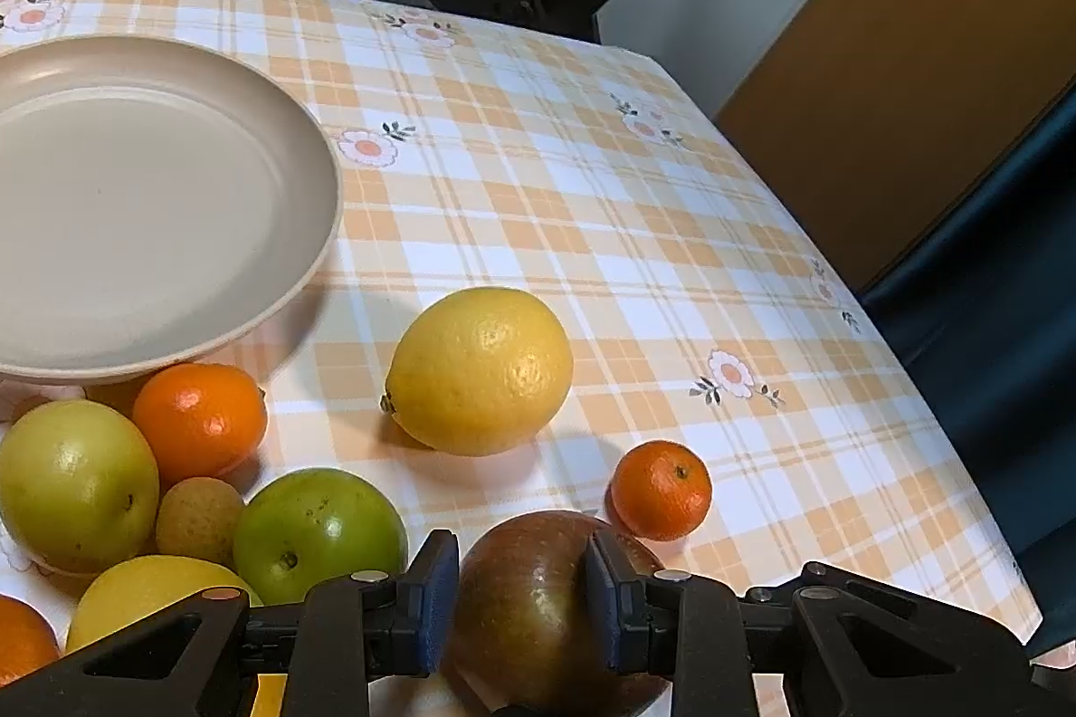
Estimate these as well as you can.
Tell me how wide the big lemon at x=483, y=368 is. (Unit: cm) 6.1 cm
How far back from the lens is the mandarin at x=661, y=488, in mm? 239 mm
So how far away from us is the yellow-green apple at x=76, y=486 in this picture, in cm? 13.7 cm
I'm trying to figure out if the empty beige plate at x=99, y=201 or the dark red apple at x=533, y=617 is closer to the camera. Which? the dark red apple
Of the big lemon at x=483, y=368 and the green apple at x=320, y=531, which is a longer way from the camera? the big lemon
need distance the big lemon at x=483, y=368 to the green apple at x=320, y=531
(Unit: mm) 74 mm
